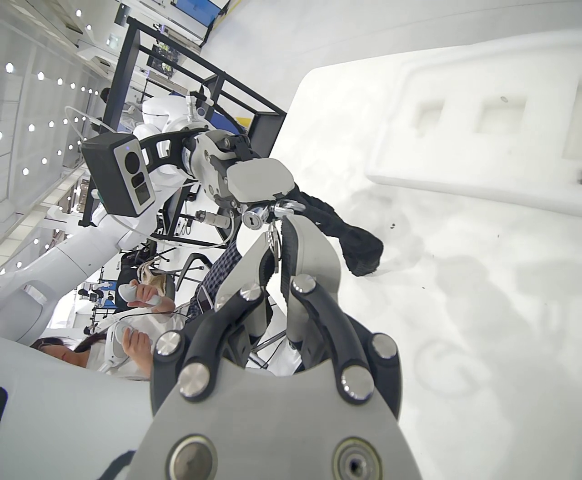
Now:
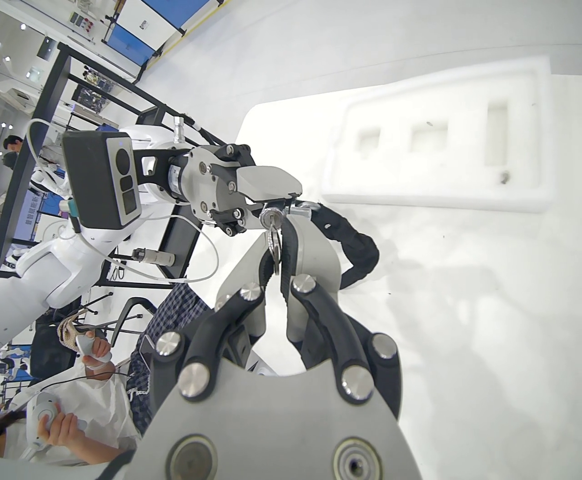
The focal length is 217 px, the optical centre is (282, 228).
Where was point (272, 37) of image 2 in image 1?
out of view
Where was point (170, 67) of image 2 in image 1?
[235, 25]
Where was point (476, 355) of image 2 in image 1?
[504, 367]
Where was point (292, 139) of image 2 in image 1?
[345, 110]
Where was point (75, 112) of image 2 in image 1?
[150, 78]
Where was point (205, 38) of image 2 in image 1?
out of view
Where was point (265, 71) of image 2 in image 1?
[331, 25]
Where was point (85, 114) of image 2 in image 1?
[159, 80]
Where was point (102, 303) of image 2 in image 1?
[173, 253]
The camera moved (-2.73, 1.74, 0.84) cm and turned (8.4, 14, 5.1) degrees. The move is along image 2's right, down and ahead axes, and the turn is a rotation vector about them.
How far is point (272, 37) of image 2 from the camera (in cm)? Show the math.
Match in image 1: out of view, so can't triangulate
Estimated depth ≈ 192.8 cm
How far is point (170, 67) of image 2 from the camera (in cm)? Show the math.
Match in image 1: (235, 25)
Lens distortion: too large to triangulate
Estimated depth ≈ 395.3 cm
